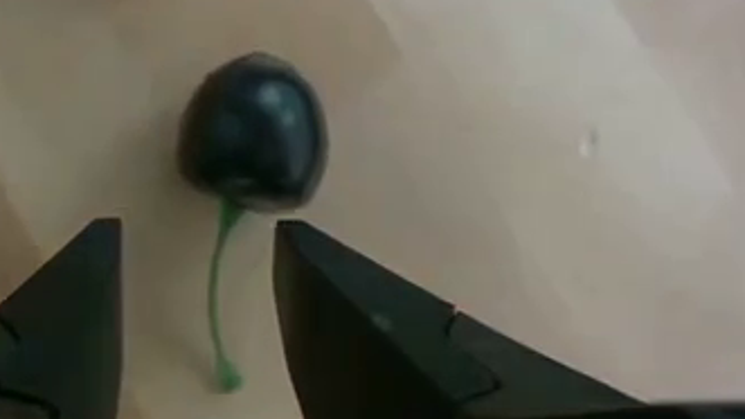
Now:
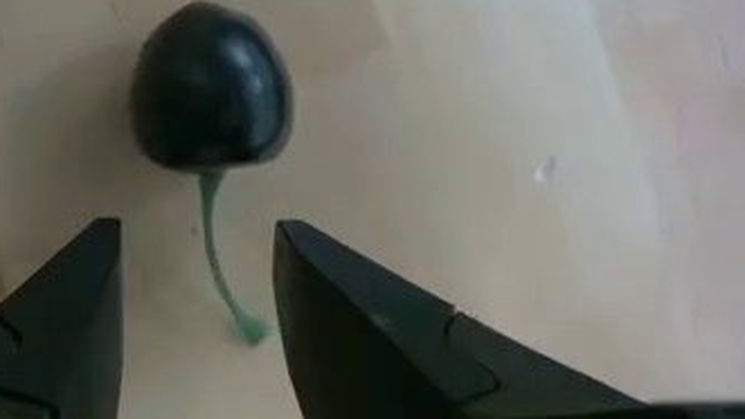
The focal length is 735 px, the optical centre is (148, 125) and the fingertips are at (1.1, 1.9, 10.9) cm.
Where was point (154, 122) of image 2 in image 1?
[195, 161]
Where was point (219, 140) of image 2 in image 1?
[253, 174]
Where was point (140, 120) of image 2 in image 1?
[185, 163]
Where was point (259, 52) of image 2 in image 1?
[294, 91]
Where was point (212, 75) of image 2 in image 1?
[245, 121]
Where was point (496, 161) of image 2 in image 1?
[537, 145]
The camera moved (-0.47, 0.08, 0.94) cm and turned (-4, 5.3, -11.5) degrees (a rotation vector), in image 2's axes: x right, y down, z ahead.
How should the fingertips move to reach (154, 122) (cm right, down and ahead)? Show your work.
In image 1: (195, 161)
Lens distortion: small
With the camera's turn undone = (195, 161) rotated by (4, -5.3, 11.5) degrees = (124, 112)
Shift in x = 124 - 154 = -30 px
Pixels from centre = 124 - 148 = -24 px
Depth = (focal length * move right - pixels from centre * move ahead) / shift = (735 * (-0.47) - (-24) * 0.94) / (-30) = (-345.45 - (-22.56)) / (-30) = -322.89 / (-30) = 10.8 cm
Right of the camera = (x - centre x) * depth / focal length = (154 - 148) * 10.8 / 735 = 0.1 cm
Down from the camera = (y - centre y) * depth / focal length = (122 - 125) * 10.8 / 735 = 0.0 cm
From the fingertips = (right, down, depth) - fingertips = (0.1, 0.0, 10.8) - (1.1, 1.9, 10.9) = (-1.0, -1.9, -0.1) cm
Would closing now pinch that exact spot? no
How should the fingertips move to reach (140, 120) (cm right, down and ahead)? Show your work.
In image 1: (185, 163)
Lens distortion: small
With the camera's turn undone = (185, 163) rotated by (4, -5.3, 11.5) degrees = (114, 112)
Shift in x = 114 - 140 = -26 px
Pixels from centre = 114 - 148 = -34 px
Depth = (focal length * move right - pixels from centre * move ahead) / shift = (735 * (-0.47) - (-34) * 0.94) / (-26) = (-345.45 - (-31.96)) / (-26) = -313.49 / (-26) = 12.1 cm
Right of the camera = (x - centre x) * depth / focal length = (140 - 148) * 12.1 / 735 = -0.1 cm
Down from the camera = (y - centre y) * depth / focal length = (120 - 125) * 12.1 / 735 = -0.1 cm
From the fingertips = (right, down, depth) - fingertips = (-0.1, -0.1, 12.1) - (1.1, 1.9, 10.9) = (-1.2, -2.0, 1.2) cm
Would closing now pinch that exact spot? no
